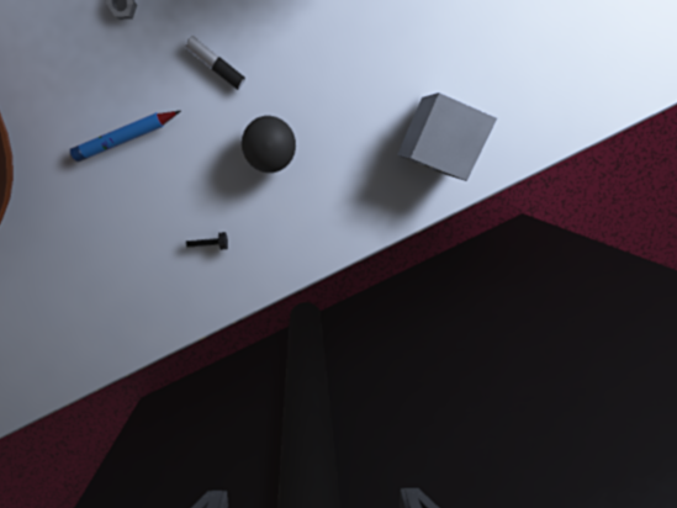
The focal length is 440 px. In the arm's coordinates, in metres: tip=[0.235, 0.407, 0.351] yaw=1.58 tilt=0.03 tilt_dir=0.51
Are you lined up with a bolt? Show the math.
Bolt: at (218, 241)
Going straight down, the gripper lands at: (305, 245)
Gap right in the image ≈ -0.069 m
Gap up in the image ≈ 0.009 m
Image right, in the arm's axes = (cos(yaw), sin(yaw)) = (cos(1.58), sin(1.58)) = (-0.009, 1.000)
Image up, in the arm's axes = (-sin(yaw), cos(yaw)) = (-1.000, -0.009)
Move = gap right × image right + gap up × image up = -0.069 × (-0.009, 1.000) + 0.009 × (-1.000, -0.009) = (-0.008, -0.069) m
New position = tip + move = (0.235, 0.407) + (-0.008, -0.069) = (0.227, 0.338) m
Length of the move = √((-0.008)² + (-0.069)²) = 0.069 m
Lined up (within 0.02 m)? 0.069 ≥ 0.02, so no
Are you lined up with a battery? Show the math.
Battery: at (215, 62)
Going straight down, the gripper lands at: (305, 245)
Gap right in the image ≈ -0.061 m
Gap up in the image ≈ 0.136 m
Image right, in the arm's axes = (cos(yaw), sin(yaw)) = (cos(1.58), sin(1.58)) = (-0.009, 1.000)
Image up, in the arm's axes = (-sin(yaw), cos(yaw)) = (-1.000, -0.009)
Move = gap right × image right + gap up × image up = -0.061 × (-0.009, 1.000) + 0.136 × (-1.000, -0.009) = (-0.135, -0.062) m
New position = tip + move = (0.235, 0.407) + (-0.135, -0.062) = (0.100, 0.345) m
Length of the move = √((-0.135)² + (-0.062)²) = 0.149 m
Lined up (within 0.02 m)? 0.149 ≥ 0.02, so no
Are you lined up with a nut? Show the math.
Nut: at (122, 14)
Going straight down, the gripper lands at: (305, 245)
Gap right in the image ≈ -0.121 m
Gap up in the image ≈ 0.165 m
Image right, in the arm's axes = (cos(yaw), sin(yaw)) = (cos(1.58), sin(1.58)) = (-0.009, 1.000)
Image up, in the arm's axes = (-sin(yaw), cos(yaw)) = (-1.000, -0.009)
Move = gap right × image right + gap up × image up = -0.121 × (-0.009, 1.000) + 0.165 × (-1.000, -0.009) = (-0.164, -0.122) m
New position = tip + move = (0.235, 0.407) + (-0.164, -0.122) = (0.071, 0.285) m
Length of the move = √((-0.164)² + (-0.122)²) = 0.204 m
Lined up (within 0.02 m)? 0.204 ≥ 0.02, so no
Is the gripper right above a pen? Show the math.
Pen: at (121, 135)
Going straight down, the gripper lands at: (305, 245)
Gap right in the image ≈ -0.134 m
Gap up in the image ≈ 0.088 m
Image right, in the arm's axes = (cos(yaw), sin(yaw)) = (cos(1.58), sin(1.58)) = (-0.009, 1.000)
Image up, in the arm's axes = (-sin(yaw), cos(yaw)) = (-1.000, -0.009)
Move = gap right × image right + gap up × image up = -0.134 × (-0.009, 1.000) + 0.088 × (-1.000, -0.009) = (-0.087, -0.135) m
New position = tip + move = (0.235, 0.407) + (-0.087, -0.135) = (0.148, 0.272) m
Length of the move = √((-0.087)² + (-0.135)²) = 0.161 m
Lined up (within 0.02 m)? 0.161 ≥ 0.02, so no
